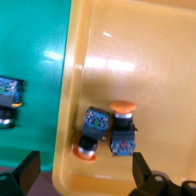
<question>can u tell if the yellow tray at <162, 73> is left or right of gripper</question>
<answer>right</answer>
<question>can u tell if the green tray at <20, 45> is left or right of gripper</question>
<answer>left</answer>
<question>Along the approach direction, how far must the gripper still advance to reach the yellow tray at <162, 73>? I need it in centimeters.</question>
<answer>approx. 9.0 cm</answer>
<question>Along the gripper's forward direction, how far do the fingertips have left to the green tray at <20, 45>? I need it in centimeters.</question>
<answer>approx. 8.7 cm</answer>
